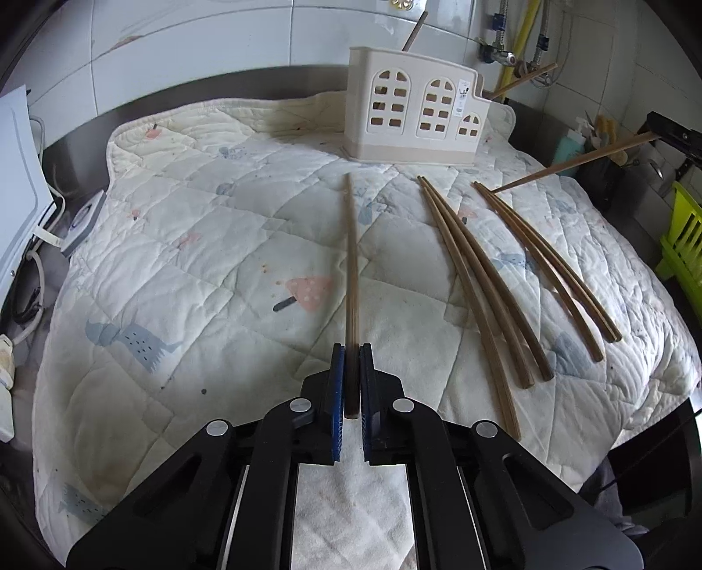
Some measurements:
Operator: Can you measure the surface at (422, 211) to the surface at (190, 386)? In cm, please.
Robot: 22.6
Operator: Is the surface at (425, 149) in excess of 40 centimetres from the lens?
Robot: No
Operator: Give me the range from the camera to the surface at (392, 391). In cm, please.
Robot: 8.5
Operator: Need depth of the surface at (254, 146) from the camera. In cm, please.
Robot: 32.3
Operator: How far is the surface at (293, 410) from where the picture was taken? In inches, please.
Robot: 2.8
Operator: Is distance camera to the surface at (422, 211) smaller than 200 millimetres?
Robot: No
